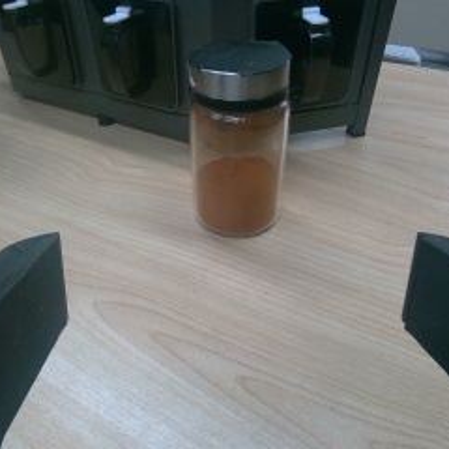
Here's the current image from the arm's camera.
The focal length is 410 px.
For a two-finger grasp, how wide is the dark-lidded jar? Round it.
Answer: Around 2 inches across.
What length does the dark-lidded jar have? Round it.
Answer: around 5 inches
